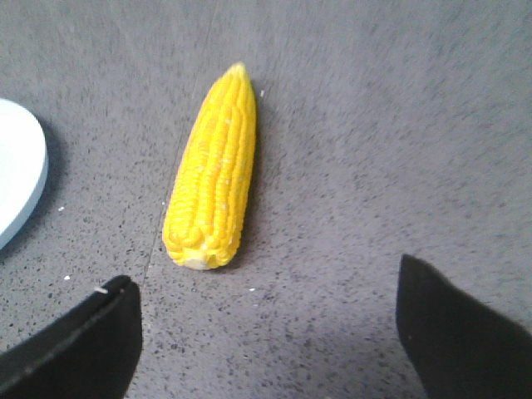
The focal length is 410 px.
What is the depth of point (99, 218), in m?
0.304
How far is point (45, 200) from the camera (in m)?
0.319
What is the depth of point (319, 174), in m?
0.307
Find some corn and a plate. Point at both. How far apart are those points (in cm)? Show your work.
Corn: at (204, 222), depth: about 23.7 cm
Plate: at (22, 145), depth: about 34.1 cm
Gap across the image: about 17.3 cm
Depth gap = 34.1 - 23.7 = 10.4 cm
Straight-line distance = sqrt(gap across the image^2 + depth gap^2) = sqrt(17.3^2 + 10.4^2) = 20.2 cm
